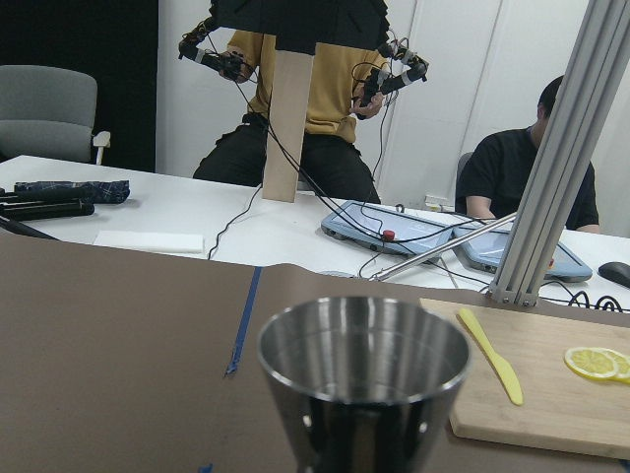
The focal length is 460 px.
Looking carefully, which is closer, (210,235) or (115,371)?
(115,371)

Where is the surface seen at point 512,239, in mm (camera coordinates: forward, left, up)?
(671, -288, -1)

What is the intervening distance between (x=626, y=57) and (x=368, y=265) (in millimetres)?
584

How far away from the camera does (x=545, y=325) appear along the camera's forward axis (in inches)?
25.04

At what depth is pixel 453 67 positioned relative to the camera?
2385mm

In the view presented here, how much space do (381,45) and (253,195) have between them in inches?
20.60

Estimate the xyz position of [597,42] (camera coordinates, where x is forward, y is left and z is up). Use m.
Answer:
(0.556, -0.344, 0.240)

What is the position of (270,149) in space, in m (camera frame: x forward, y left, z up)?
(1.241, 0.123, 0.243)

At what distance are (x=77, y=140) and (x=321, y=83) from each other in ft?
4.166

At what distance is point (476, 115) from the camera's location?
247.5cm

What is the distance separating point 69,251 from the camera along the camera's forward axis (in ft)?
2.196

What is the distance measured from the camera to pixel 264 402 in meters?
0.456

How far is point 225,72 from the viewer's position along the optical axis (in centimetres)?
137.8

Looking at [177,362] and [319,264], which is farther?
[319,264]

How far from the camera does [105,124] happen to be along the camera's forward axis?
2.289 m

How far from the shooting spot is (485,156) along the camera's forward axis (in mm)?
1716

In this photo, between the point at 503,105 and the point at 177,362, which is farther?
the point at 503,105

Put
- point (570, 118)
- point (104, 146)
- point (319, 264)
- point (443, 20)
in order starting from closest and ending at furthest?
point (570, 118)
point (319, 264)
point (104, 146)
point (443, 20)

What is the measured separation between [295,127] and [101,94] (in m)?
1.468

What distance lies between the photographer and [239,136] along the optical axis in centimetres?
155.6

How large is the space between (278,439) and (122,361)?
188 millimetres

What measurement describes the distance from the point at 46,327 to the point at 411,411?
45.2 centimetres

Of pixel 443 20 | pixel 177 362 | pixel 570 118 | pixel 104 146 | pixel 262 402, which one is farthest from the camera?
pixel 443 20
